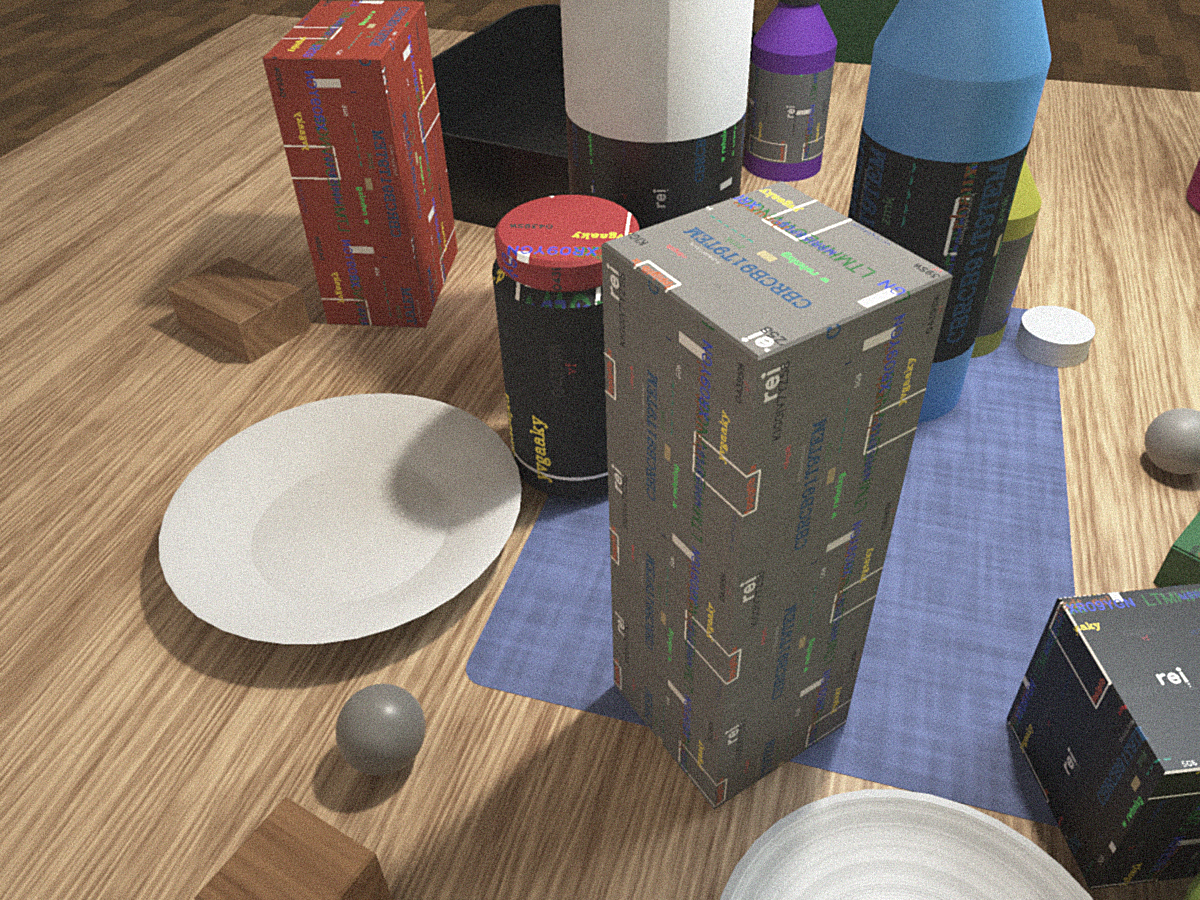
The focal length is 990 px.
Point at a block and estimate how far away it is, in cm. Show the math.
Location: (239, 309)
Edge pixels: (183, 280), (295, 336)
Size in the image = √((295 - 183)² + (336 - 280)²) = 125 px
Real size ≈ 7.8 cm
Distance = focal length × real size / size in the image = 990 × 7.8 / 125 = 61.8 cm
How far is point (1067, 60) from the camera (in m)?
3.040
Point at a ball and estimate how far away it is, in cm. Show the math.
Location: (380, 729)
Edge pixels: (347, 762), (413, 696)
Size in the image = √((413 - 347)² + (762 - 696)²) = 93 px
Real size ≈ 3.3 cm
Distance = focal length × real size / size in the image = 990 × 3.3 / 93 = 35.1 cm
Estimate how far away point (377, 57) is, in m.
0.510
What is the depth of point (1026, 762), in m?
0.380
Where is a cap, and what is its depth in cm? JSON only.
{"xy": [1054, 336], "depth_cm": 56.5}
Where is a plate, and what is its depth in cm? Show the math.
Location: (340, 518)
Edge pixels: (162, 568), (517, 469)
Size in the image = √((517 - 162)² + (568 - 469)²) = 369 px
Real size ≈ 16.7 cm
Distance = focal length × real size / size in the image = 990 × 16.7 / 369 = 44.8 cm
